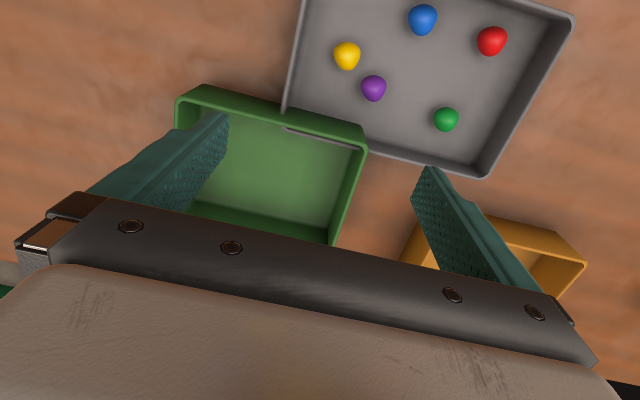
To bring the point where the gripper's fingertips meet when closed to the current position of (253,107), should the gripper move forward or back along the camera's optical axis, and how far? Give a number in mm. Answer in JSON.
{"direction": "forward", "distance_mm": 86}

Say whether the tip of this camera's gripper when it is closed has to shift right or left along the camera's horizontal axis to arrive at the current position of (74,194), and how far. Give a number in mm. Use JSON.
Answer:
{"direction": "left", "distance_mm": 67}

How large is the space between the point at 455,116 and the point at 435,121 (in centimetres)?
1.7

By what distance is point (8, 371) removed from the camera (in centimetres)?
3.9

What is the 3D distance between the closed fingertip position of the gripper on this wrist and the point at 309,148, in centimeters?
14.2

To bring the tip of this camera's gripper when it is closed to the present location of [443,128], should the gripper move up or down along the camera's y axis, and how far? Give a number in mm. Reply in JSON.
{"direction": "up", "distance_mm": 41}

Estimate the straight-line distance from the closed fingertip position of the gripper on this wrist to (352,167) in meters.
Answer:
0.124

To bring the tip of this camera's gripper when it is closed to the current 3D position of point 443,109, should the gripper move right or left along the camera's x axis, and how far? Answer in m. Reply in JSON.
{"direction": "right", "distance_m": 0.107}

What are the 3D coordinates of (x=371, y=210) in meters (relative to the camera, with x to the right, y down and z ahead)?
(0.058, 0.012, 0.362)

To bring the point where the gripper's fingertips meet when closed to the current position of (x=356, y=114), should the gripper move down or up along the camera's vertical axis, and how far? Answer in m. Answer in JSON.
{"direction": "up", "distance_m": 0.057}

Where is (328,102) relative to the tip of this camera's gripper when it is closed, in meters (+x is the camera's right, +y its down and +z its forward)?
(0.005, -0.067, 0.115)

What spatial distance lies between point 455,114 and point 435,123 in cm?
1.8

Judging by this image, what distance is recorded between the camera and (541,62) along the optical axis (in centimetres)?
26.0

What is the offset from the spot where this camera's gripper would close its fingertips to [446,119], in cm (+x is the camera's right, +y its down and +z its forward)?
(10.8, -4.8, 9.9)

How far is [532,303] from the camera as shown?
0.079 meters

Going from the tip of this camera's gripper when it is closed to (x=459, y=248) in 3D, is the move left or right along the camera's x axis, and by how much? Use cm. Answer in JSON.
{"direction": "right", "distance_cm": 5.3}

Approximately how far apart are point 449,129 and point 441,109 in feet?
0.063

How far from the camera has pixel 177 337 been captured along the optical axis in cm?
4.8

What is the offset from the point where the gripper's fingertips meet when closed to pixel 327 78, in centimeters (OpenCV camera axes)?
(0.4, -8.6, 10.5)

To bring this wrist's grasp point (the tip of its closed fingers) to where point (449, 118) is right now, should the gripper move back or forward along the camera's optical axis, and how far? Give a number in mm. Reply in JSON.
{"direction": "forward", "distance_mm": 99}
